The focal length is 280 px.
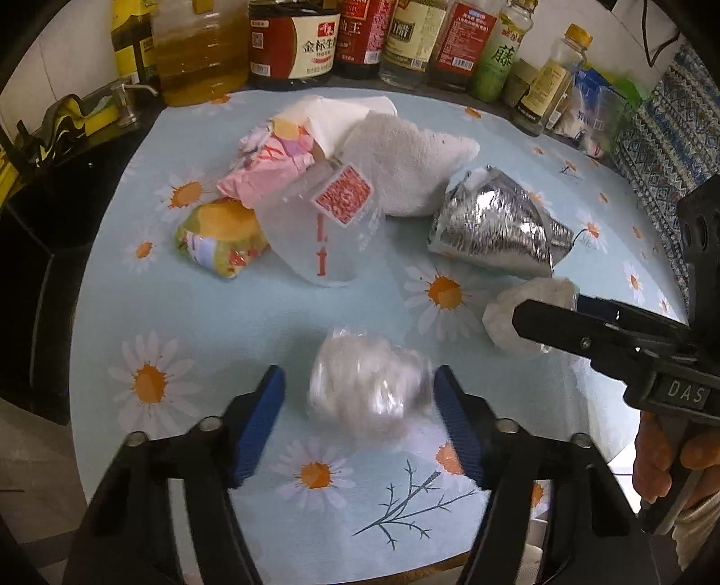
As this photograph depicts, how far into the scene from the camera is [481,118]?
0.910 feet

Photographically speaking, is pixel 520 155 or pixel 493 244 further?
pixel 520 155

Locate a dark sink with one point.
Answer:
(40, 251)

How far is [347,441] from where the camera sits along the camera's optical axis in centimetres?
12.7

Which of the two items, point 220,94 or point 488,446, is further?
point 220,94

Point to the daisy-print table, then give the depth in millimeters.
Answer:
[269, 315], 145 millimeters

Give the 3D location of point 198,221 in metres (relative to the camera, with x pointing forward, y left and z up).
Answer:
(0.128, 0.088, 0.043)

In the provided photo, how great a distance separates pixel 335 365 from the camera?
10.4 centimetres

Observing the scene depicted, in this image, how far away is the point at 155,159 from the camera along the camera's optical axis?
0.175m

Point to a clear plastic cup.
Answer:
(324, 229)

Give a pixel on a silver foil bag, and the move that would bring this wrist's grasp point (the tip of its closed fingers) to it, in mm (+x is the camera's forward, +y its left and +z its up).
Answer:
(500,229), offset (6, -77, 74)

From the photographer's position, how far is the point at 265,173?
0.121 metres

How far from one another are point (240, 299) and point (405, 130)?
132mm

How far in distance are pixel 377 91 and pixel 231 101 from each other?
0.547 feet

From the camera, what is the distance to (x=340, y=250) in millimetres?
119

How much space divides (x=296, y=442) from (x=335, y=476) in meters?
0.026

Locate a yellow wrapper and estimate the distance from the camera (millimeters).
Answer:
(221,238), 134 millimeters

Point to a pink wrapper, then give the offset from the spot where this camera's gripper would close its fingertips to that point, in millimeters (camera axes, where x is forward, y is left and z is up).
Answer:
(269, 166), offset (-10, 45, 101)

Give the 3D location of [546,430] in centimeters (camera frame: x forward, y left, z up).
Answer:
(14.3, -12.5, -8.8)

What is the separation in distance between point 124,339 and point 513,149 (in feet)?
1.346

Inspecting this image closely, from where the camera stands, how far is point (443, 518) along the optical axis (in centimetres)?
11.6

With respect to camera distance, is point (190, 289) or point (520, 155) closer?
point (190, 289)

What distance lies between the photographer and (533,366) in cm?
15.9
